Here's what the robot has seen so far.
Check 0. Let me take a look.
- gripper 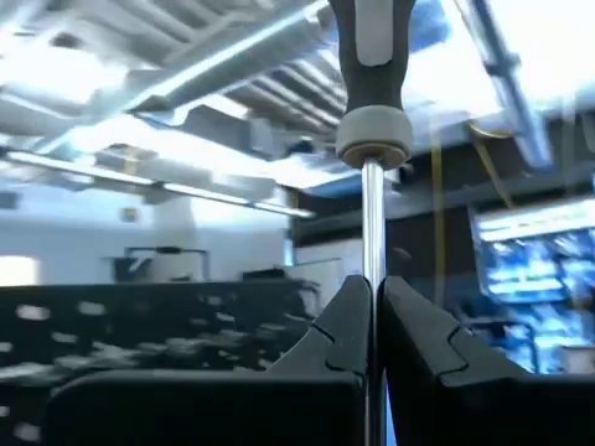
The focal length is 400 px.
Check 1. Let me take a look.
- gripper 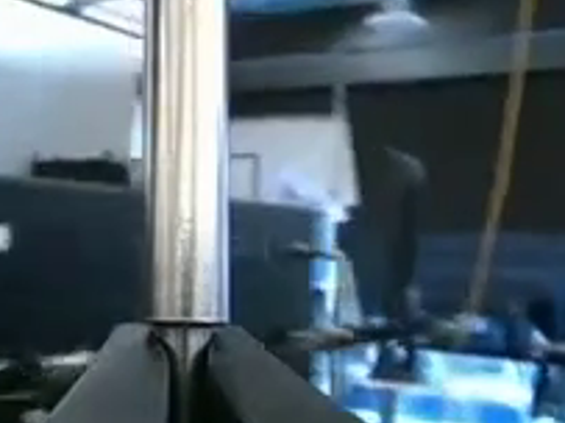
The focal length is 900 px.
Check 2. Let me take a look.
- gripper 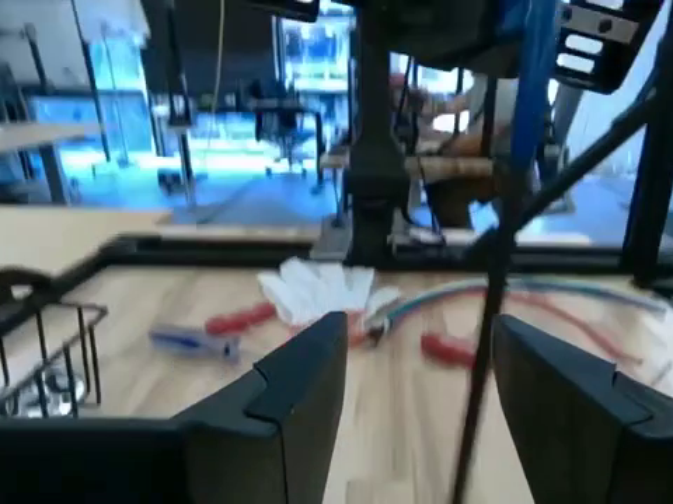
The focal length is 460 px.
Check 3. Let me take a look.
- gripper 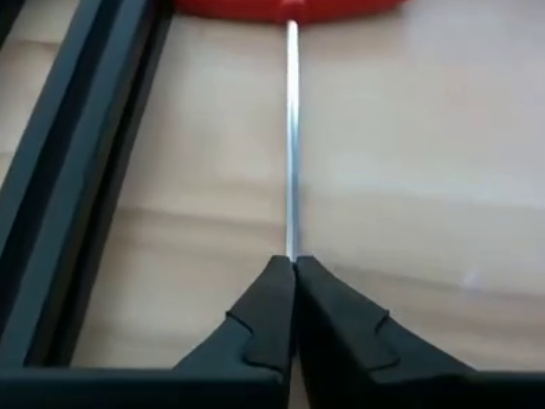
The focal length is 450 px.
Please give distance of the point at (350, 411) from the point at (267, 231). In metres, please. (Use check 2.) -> 0.47
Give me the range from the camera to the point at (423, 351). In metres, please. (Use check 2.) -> 0.45
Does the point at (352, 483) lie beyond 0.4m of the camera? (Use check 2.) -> no
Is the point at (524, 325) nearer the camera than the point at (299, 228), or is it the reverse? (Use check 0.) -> point at (524, 325)
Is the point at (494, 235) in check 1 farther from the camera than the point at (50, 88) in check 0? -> yes
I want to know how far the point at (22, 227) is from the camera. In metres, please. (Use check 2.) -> 0.92
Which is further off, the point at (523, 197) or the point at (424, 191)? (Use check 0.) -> point at (424, 191)
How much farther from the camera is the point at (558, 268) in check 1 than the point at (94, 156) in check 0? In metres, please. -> 0.90
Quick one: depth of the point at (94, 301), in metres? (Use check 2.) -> 0.59
